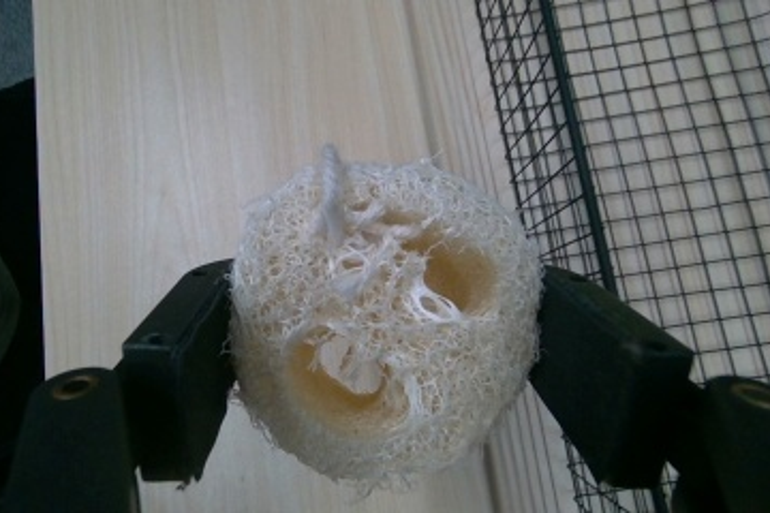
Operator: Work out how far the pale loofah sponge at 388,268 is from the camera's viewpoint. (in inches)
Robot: 2.8 in
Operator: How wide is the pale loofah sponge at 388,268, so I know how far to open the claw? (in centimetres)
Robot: 4.9 cm
